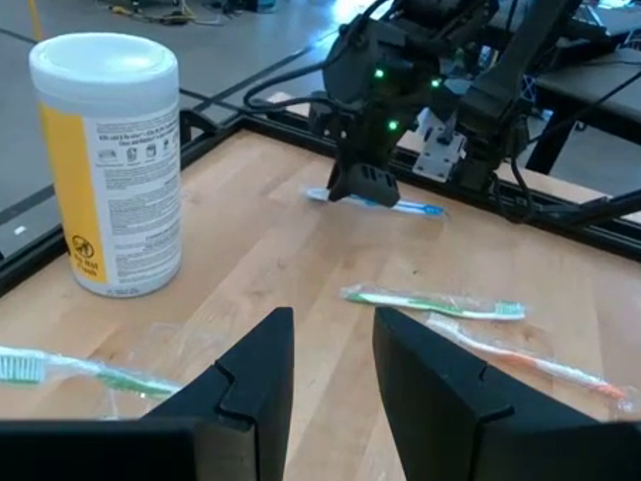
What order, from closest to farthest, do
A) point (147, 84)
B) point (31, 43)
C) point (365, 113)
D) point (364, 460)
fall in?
point (147, 84), point (364, 460), point (365, 113), point (31, 43)

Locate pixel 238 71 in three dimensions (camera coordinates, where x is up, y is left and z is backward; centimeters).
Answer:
(124.0, 60.5, -332.6)

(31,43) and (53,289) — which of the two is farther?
(31,43)

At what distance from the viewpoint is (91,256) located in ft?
1.278

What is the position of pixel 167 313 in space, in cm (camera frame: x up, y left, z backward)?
(-6.8, 14.3, -41.9)

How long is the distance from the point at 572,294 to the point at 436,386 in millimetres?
547

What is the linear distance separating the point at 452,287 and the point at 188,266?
0.288 meters

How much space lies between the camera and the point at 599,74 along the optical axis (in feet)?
3.465

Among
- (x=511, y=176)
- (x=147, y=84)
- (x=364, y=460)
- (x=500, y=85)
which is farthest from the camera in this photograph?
(x=511, y=176)

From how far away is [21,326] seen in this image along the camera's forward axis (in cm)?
37.8

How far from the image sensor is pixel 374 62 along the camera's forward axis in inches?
16.38

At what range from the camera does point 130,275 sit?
40.7cm

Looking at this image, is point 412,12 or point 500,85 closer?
point 412,12

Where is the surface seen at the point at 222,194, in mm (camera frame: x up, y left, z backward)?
(59, 126, -584)

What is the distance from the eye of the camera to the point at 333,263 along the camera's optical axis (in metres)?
0.515

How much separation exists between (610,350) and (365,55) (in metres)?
0.383

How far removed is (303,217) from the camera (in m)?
0.577

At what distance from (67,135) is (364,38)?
0.267 meters

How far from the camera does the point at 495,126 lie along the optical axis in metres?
0.592

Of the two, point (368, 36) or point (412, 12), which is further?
point (412, 12)

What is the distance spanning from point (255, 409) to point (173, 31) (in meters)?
4.314

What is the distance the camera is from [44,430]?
3.4 cm

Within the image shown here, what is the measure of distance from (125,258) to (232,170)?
0.893 feet
